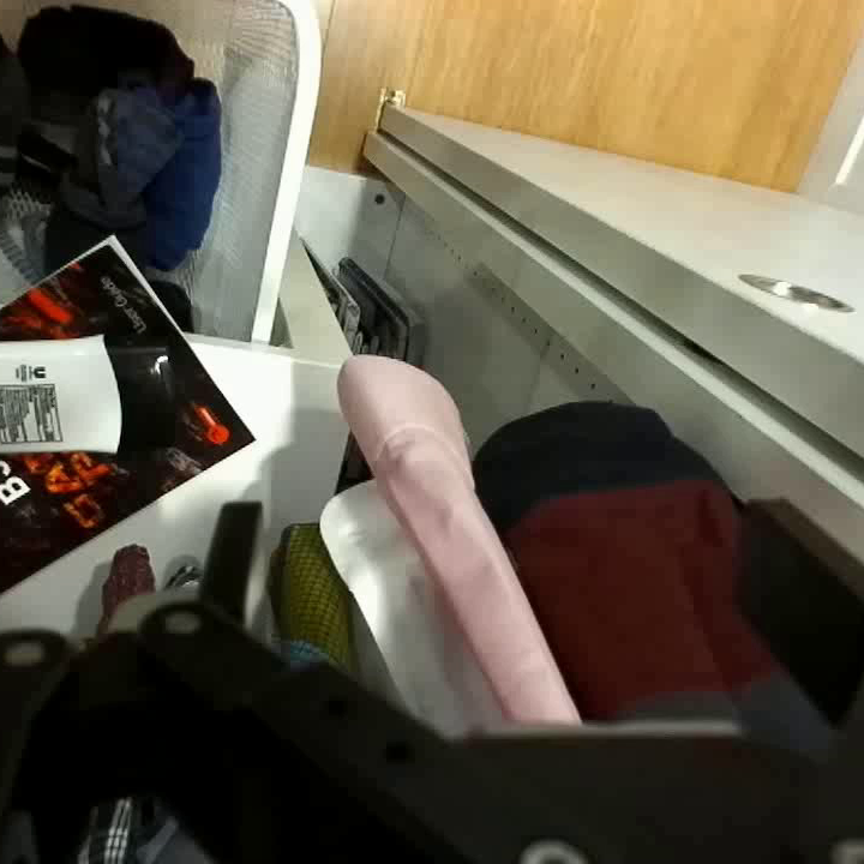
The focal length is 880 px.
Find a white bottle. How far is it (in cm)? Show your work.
Pixel: (65, 394)
Endpoints: (31, 341), (35, 451)
Apparent size = sqrt((35 - 31)^2 + (451 - 341)^2) = 110 px
Physical size: about 6.0 cm
Distance from the camera = focal length * physical size / apparent size = 880 * 6.0 / 110 = 48.0 cm
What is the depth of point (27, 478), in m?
0.515
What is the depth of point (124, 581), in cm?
54.0
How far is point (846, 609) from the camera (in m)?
0.127
